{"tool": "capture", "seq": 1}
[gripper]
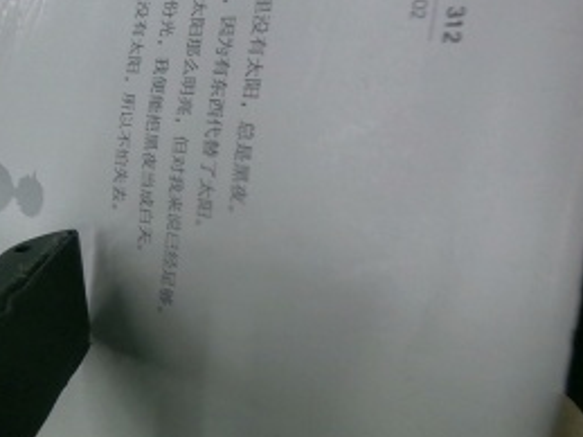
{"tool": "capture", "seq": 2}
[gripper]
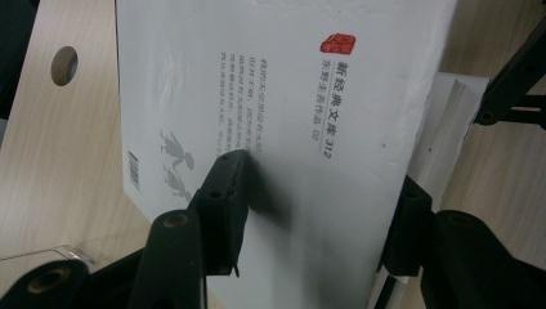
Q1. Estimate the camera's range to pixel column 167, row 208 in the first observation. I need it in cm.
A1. About 8.1 cm.

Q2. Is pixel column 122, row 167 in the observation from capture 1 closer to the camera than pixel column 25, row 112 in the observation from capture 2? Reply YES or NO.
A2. YES.

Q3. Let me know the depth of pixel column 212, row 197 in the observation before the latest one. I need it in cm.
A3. About 7.9 cm.

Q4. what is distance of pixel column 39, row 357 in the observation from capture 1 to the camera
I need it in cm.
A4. About 7.0 cm.

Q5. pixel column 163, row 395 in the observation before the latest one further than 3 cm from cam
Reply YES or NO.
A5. YES.

